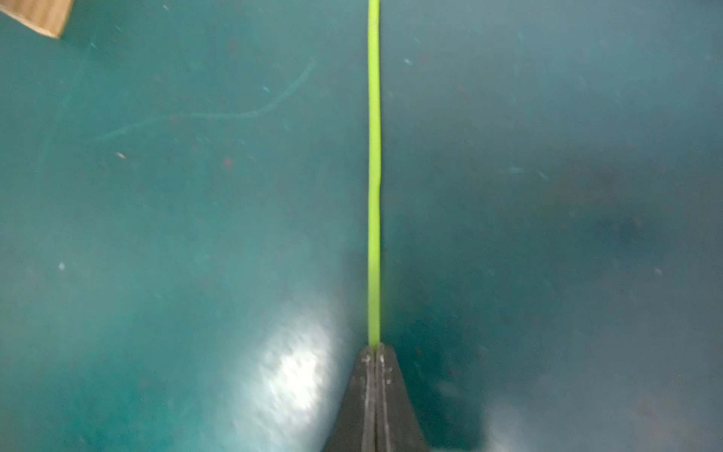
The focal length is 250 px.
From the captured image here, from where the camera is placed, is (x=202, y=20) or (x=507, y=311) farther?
(x=202, y=20)

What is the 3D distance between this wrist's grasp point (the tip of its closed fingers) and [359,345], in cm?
1.2

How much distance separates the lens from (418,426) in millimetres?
65

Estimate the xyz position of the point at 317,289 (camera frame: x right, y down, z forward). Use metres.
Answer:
(-0.021, 0.027, 0.106)

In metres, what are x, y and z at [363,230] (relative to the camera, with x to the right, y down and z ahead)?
(-0.002, 0.004, 0.107)

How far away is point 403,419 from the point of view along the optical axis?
0.07 metres

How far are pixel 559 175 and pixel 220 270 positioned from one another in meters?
0.14

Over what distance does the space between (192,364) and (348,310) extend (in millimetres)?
70

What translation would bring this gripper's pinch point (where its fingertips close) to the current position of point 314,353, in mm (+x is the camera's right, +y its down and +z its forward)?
(-27, -1, 9)

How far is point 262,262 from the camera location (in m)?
0.11

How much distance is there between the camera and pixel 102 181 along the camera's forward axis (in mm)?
121

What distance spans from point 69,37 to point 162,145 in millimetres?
83

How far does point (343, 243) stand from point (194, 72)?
0.11 meters

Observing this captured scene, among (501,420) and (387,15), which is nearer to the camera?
(501,420)

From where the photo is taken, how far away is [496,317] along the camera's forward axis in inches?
3.85

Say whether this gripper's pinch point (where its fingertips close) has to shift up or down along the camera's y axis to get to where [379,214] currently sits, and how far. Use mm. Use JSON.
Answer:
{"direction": "up", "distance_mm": 53}

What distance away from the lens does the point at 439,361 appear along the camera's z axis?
0.10 m

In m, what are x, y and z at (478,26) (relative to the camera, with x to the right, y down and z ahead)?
(0.049, -0.080, 0.112)

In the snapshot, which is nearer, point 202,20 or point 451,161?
point 451,161

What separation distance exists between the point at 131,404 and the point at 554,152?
0.660ft

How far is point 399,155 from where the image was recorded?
0.357 ft

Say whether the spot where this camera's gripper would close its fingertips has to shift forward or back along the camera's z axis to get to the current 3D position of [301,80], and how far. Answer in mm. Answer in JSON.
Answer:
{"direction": "forward", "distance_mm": 23}

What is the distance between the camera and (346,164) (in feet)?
0.36

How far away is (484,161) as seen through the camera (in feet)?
0.34

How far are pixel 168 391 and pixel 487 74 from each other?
0.18 meters
